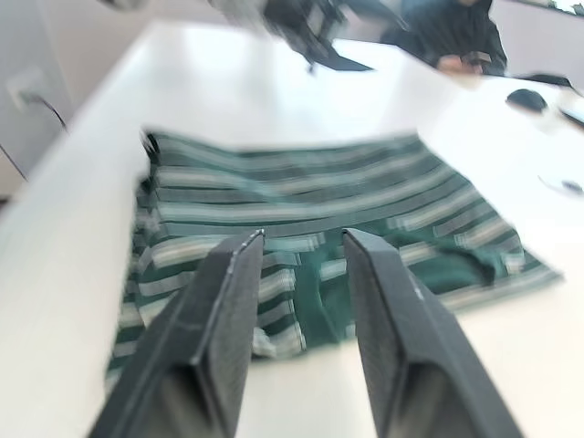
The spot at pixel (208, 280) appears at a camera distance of 6.6 cm.
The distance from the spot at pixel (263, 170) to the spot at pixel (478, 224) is 22.0 cm.
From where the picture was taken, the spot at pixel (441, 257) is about 23.3 cm away.
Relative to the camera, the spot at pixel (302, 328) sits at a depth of 17.0 cm.
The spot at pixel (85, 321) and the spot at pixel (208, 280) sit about 15.4 cm from each other.
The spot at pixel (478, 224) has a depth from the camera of 26.8 cm.
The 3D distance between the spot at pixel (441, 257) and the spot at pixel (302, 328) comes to 13.9 cm.
